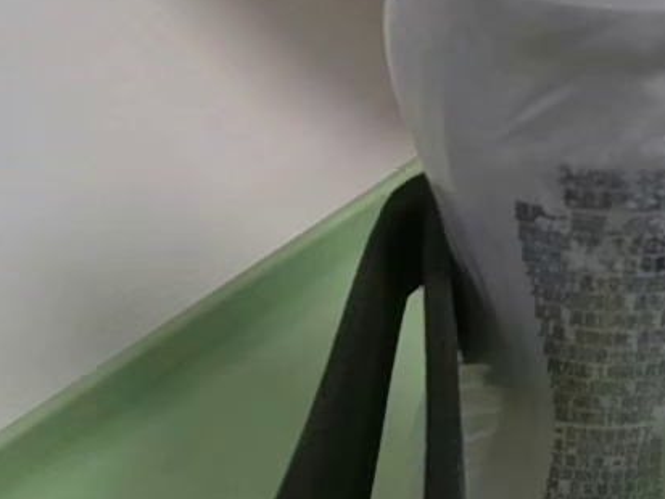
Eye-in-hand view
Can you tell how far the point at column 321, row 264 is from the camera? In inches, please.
8.3 in
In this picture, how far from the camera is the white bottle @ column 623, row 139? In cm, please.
10.9 cm
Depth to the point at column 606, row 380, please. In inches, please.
4.9 in
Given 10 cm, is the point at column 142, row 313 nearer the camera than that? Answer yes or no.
no
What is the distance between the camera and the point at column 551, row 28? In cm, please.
10.6 cm
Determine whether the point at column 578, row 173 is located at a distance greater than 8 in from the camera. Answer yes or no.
no
